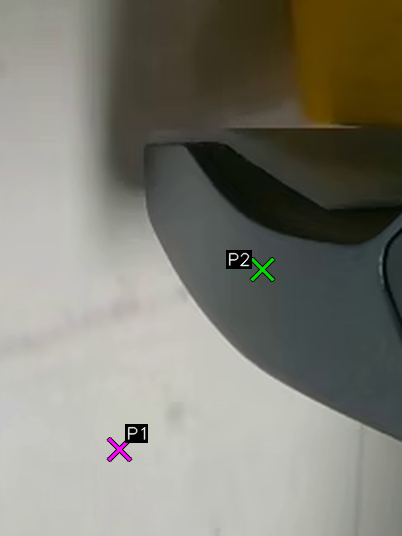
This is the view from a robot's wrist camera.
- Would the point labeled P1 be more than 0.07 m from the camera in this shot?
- yes
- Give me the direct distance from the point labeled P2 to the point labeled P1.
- 0.067 m
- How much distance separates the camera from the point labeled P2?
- 0.093 m
